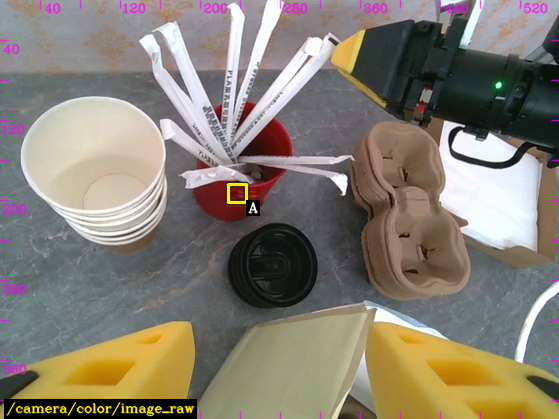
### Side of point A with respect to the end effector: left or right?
Confirmed: left.

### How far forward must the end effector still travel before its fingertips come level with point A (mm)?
246 mm.

